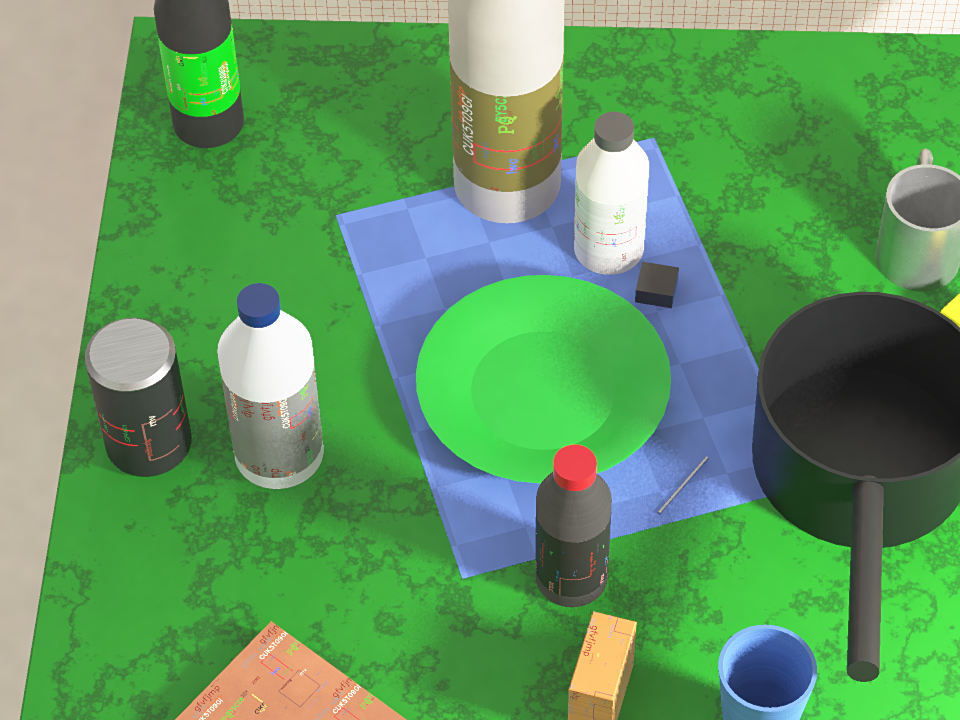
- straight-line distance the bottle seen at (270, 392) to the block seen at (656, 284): 1 ft.
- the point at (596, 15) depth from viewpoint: 8 ft.
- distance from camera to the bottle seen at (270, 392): 6 ft.
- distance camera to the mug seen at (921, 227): 7 ft.
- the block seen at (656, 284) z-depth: 7 ft.
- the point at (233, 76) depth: 7 ft.
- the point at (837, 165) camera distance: 7 ft.
